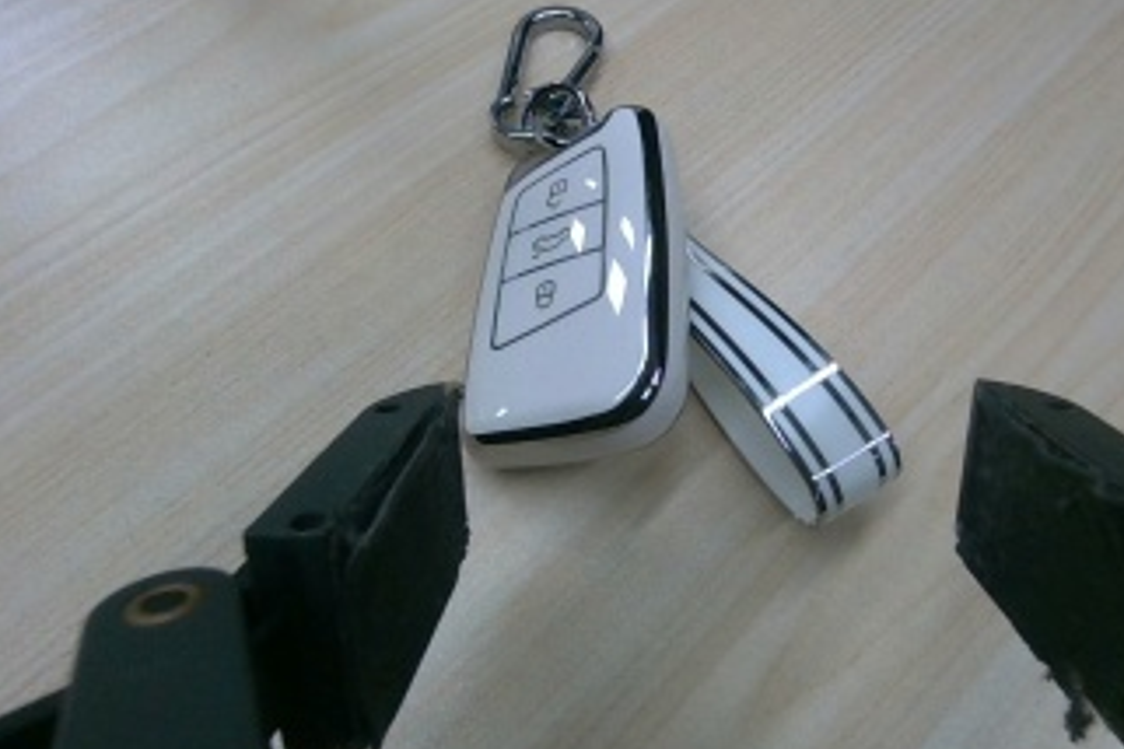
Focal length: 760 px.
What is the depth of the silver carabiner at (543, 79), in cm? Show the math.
Real span ≈ 1.9 cm
Edge pixels: (501, 76), (582, 83)
Span in pixels = sqrt((582 - 501)^2 + (83 - 76)^2) = 81 px
Distance = focal length * real span / span in pixels = 760 * 1.9 / 81 = 17.8 cm
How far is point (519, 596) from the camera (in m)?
0.130
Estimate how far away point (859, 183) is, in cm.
17.3
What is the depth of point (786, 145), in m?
0.177
